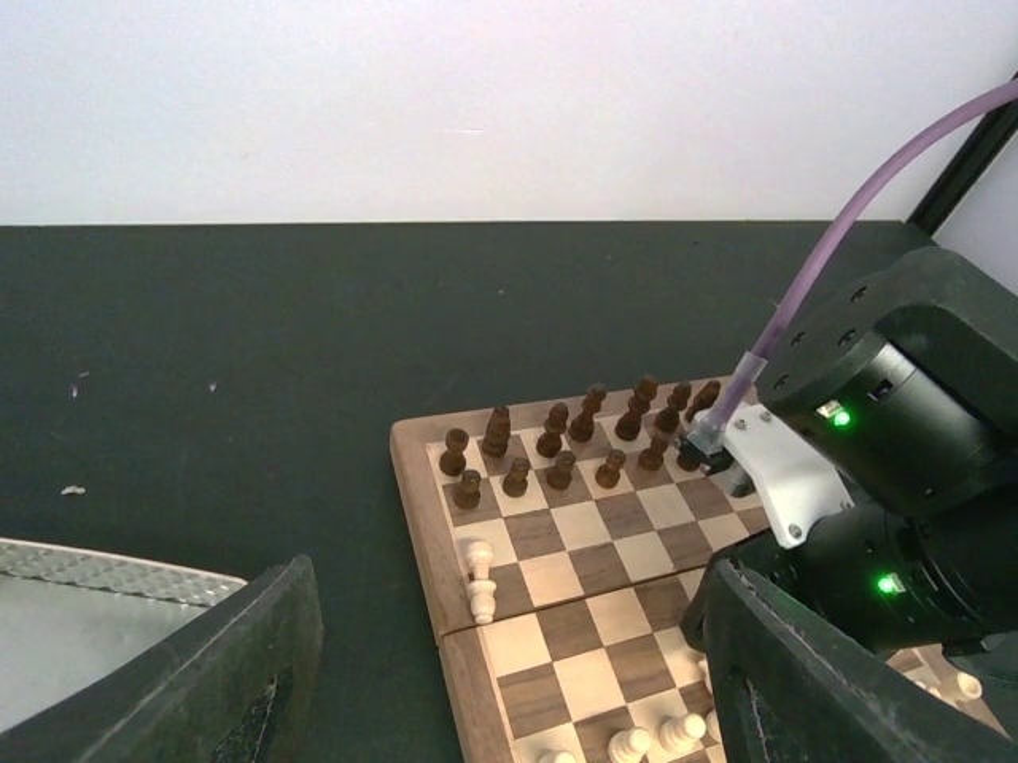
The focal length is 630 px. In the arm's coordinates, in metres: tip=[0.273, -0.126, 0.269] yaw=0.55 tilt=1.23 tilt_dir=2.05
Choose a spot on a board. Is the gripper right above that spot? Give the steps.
Board: pixel (578, 541)
Where the gripper would land: below the picture
Offset right in the picture ~ 0.082 m
Offset up in the picture ~ 0.154 m
Picture right, in the arm's axes = (cos(yaw), sin(yaw)) = (cos(0.55), sin(0.55)) = (0.853, 0.523)
Picture up, in the arm's axes = (-sin(yaw), cos(yaw)) = (-0.523, 0.853)
Move = offset right * picture right + offset up * picture up = 0.082 * (0.853, 0.523) + 0.154 * (-0.523, 0.853) = (-0.011, 0.174) m
New position = tip + move = (0.273, -0.126) + (-0.011, 0.174) = (0.262, 0.048) m
Distance to move = sqrt((-0.011)**2 + 0.174**2) = 0.174 m
Lined up (within 0.02 m)? 0.174 >= 0.02, so no
